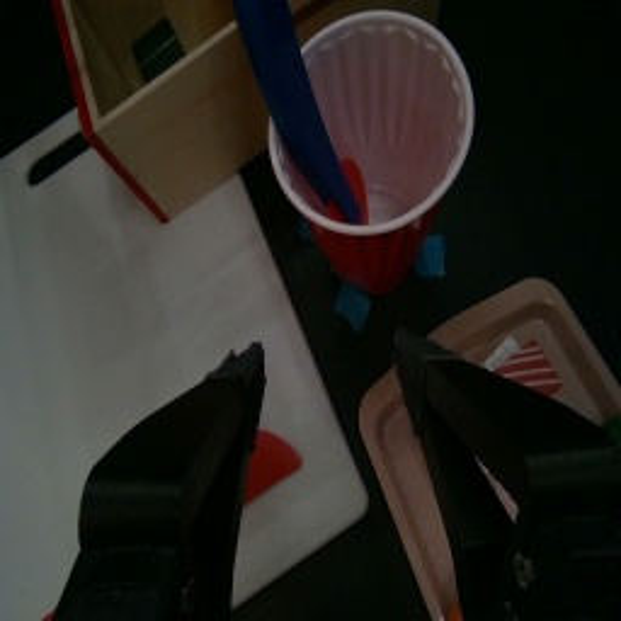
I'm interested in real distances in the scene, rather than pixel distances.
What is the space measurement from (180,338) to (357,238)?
16.4cm

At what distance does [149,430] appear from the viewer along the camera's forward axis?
0.285 ft

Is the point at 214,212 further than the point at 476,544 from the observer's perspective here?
Yes

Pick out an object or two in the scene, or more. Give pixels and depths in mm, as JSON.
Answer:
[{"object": "pinkish tray", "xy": [576, 386], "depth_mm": 238}, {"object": "blue utensil", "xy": [289, 90], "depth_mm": 186}]

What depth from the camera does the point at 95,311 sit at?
1.018ft

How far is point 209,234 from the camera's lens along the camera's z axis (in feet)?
1.01

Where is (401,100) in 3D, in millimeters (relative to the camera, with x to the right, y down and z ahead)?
(56, -101, 233)

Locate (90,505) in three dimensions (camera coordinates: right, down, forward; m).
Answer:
(-0.041, 0.026, 0.071)

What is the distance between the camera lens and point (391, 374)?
25.1cm

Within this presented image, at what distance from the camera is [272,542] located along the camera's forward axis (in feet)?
0.81

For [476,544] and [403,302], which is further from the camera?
[403,302]

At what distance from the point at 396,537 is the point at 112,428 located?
0.696 feet

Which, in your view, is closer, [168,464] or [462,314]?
[168,464]

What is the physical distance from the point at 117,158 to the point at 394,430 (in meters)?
0.23

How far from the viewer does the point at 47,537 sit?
0.904ft

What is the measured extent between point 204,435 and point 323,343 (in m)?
0.19

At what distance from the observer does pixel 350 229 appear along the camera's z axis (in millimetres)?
185

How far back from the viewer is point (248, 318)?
28.5 cm
